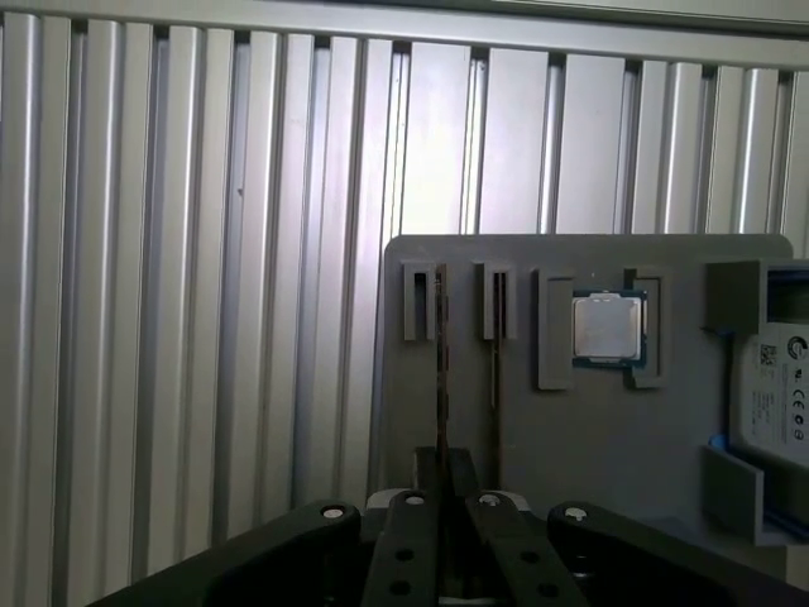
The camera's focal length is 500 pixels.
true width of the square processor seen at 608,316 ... 3.3 centimeters.
